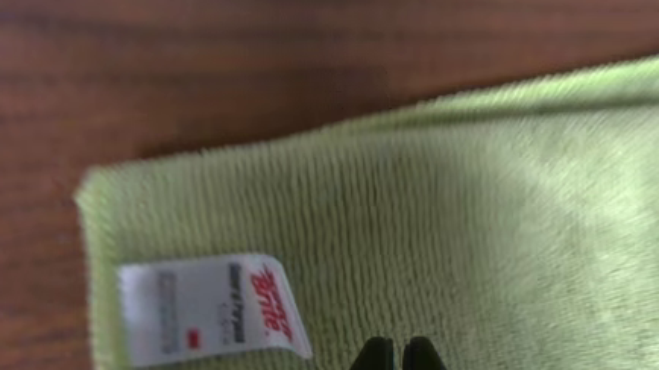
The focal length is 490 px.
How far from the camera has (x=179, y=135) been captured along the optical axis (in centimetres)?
14.1

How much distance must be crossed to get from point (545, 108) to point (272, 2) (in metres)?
0.091

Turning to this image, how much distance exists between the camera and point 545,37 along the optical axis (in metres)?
0.157

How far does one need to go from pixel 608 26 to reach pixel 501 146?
0.073 meters

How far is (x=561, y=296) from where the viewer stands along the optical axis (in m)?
0.123

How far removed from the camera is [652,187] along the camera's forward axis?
13.3cm

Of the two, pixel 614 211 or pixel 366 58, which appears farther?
pixel 366 58

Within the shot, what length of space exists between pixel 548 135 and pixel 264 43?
0.287 feet

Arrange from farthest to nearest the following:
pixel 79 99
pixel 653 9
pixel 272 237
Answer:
1. pixel 653 9
2. pixel 79 99
3. pixel 272 237

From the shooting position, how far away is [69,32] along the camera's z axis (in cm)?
14.8

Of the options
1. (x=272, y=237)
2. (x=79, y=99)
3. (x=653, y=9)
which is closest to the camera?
(x=272, y=237)

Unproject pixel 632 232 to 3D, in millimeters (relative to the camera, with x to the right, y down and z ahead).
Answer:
(86, 14, 129)

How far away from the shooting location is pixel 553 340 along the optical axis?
0.120m

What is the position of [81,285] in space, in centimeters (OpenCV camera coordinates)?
(-6.0, 2.5, 12.9)

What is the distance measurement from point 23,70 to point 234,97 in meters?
0.055

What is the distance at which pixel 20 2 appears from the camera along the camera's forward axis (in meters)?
0.150

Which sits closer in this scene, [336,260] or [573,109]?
[336,260]

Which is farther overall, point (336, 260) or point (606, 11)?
point (606, 11)

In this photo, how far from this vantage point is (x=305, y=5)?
0.155 metres

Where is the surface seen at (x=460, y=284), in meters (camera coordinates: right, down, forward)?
(0.033, 0.025, 0.122)

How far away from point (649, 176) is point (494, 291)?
0.199 ft

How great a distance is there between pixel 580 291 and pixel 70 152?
0.458 feet

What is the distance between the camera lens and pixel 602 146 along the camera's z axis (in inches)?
5.24
